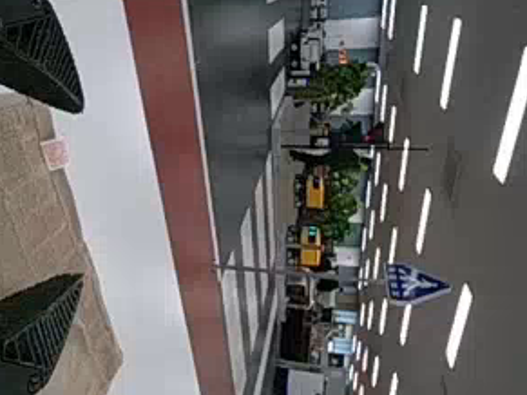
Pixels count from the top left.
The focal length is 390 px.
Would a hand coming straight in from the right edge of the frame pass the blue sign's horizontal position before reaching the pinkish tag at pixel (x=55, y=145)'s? yes
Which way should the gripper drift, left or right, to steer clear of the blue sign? left
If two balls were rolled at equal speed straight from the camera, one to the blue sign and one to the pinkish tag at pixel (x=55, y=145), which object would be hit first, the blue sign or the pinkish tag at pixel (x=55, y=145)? the pinkish tag
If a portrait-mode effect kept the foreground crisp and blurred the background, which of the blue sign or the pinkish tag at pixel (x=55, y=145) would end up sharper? the pinkish tag
